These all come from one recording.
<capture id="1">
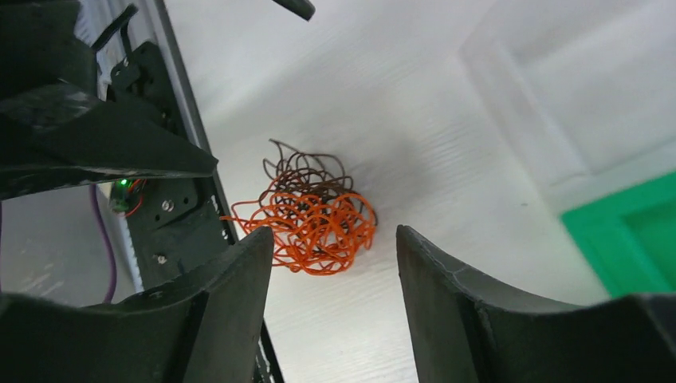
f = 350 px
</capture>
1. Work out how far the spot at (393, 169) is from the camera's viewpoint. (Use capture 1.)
265 millimetres
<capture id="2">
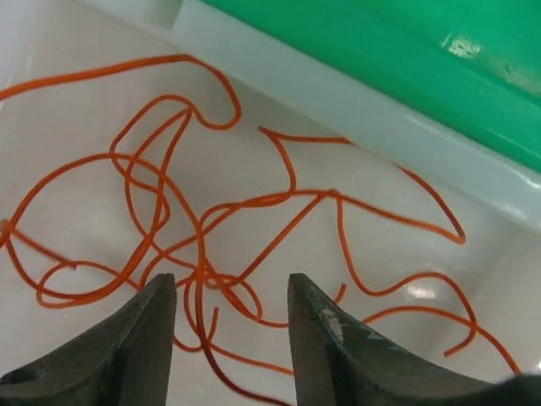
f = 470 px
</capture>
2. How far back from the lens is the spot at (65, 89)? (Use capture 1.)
150 millimetres
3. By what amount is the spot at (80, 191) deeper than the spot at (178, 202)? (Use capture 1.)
69 millimetres
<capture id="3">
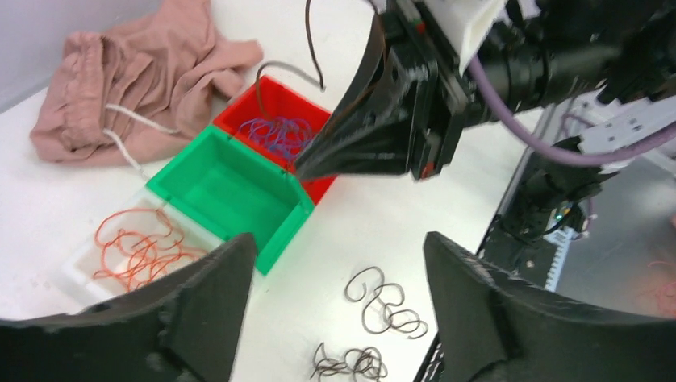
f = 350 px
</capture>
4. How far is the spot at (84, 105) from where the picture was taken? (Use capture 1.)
150 millimetres
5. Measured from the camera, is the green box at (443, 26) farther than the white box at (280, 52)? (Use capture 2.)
yes
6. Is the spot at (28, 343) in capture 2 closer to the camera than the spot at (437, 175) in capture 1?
yes
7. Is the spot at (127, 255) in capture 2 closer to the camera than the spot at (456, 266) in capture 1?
no
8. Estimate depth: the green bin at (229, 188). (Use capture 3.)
523 millimetres
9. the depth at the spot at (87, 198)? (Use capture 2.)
182 millimetres
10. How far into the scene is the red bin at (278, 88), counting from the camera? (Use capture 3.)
531 millimetres
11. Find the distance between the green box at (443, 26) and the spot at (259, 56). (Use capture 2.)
91 millimetres
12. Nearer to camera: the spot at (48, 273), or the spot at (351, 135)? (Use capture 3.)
the spot at (351, 135)
